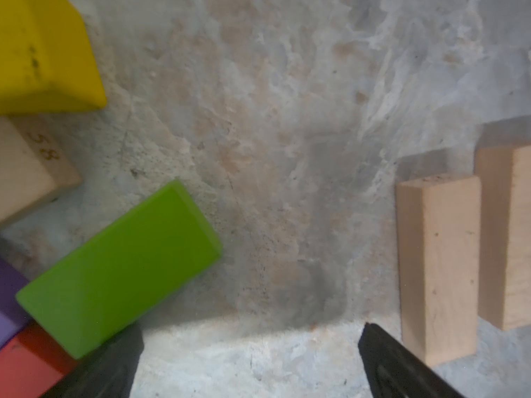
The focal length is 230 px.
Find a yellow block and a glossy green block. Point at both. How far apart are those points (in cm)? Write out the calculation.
Yellow block: pixel (11, 58), depth ≈ 5.2 cm
Glossy green block: pixel (160, 243), depth ≈ 7.7 cm
Offset in the image plane ≈ 4.9 cm
Depth offset = 7.7 − 5.2 = 2.5 cm
Distance = √(offset in the image plane² + depth offset²) = √(4.9² + 2.5²) = 5.5 cm
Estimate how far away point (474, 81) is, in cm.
9.7
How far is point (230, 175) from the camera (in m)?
0.091
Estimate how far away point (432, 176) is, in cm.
10.1
